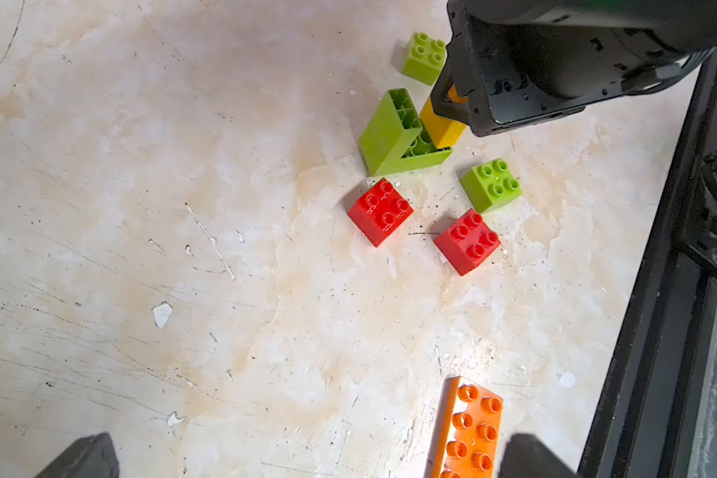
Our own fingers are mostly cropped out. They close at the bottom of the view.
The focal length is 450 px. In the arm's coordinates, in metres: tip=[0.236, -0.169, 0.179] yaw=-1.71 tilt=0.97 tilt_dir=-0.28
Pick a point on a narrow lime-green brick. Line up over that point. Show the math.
Narrow lime-green brick: pixel (489, 182)
Where the gripper would land: (236, 462)
Error right in the picture ≈ 0.179 m
Error up in the picture ≈ 0.177 m
Picture right, in the arm's axes = (cos(yaw), sin(yaw)) = (cos(-1.71), sin(-1.71)) = (-0.139, -0.990)
Picture up, in the arm's axes = (-sin(yaw), cos(yaw)) = (0.990, -0.139)
Move = error right · picture right + error up · picture up = 0.179 · (-0.139, -0.990) + 0.177 · (0.990, -0.139) = (0.150, -0.202) m
Goal = tip + move = (0.236, -0.169) + (0.150, -0.202) = (0.386, -0.371) m
Distance to move = √(0.150² + (-0.202)²) = 0.252 m
Lined up before the move (within 0.02 m)? 0.252 ≥ 0.02, so no
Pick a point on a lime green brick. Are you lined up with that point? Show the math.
Lime green brick: pixel (395, 143)
Where the gripper would land: (236, 462)
Error right in the picture ≈ 0.092 m
Error up in the picture ≈ 0.178 m
Picture right, in the arm's axes = (cos(yaw), sin(yaw)) = (cos(-1.71), sin(-1.71)) = (-0.139, -0.990)
Picture up, in the arm's axes = (-sin(yaw), cos(yaw)) = (0.990, -0.139)
Move = error right · picture right + error up · picture up = 0.092 · (-0.139, -0.990) + 0.178 · (0.990, -0.139) = (0.163, -0.116) m
Goal = tip + move = (0.236, -0.169) + (0.163, -0.116) = (0.399, -0.285) m
Distance to move = √(0.163² + (-0.116)²) = 0.200 m
Lined up (within 0.02 m)? 0.200 ≥ 0.02, so no
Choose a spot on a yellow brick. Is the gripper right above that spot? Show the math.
Yellow brick: pixel (444, 129)
Where the gripper would land: (236, 462)
Error right in the picture ≈ 0.130 m
Error up in the picture ≈ 0.194 m
Picture right, in the arm's axes = (cos(yaw), sin(yaw)) = (cos(-1.71), sin(-1.71)) = (-0.139, -0.990)
Picture up, in the arm's axes = (-sin(yaw), cos(yaw)) = (0.990, -0.139)
Move = error right · picture right + error up · picture up = 0.130 · (-0.139, -0.990) + 0.194 · (0.990, -0.139) = (0.174, -0.156) m
Goal = tip + move = (0.236, -0.169) + (0.174, -0.156) = (0.410, -0.325) m
Distance to move = √(0.174² + (-0.156)²) = 0.234 m
Lined up (within 0.02 m)? 0.234 ≥ 0.02, so no
